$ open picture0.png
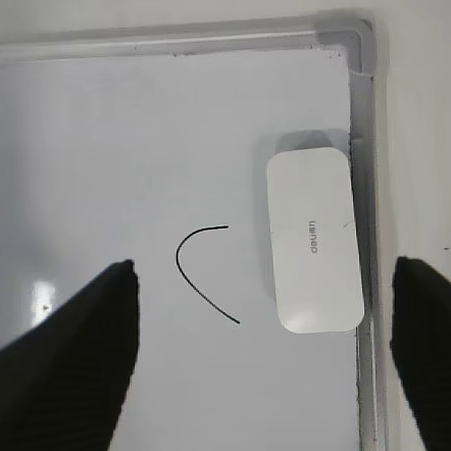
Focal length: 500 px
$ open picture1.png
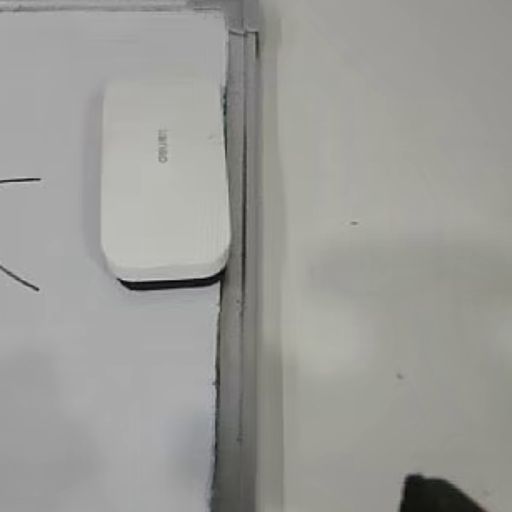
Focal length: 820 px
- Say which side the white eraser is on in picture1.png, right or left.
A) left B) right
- A
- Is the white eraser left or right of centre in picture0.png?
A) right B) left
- A
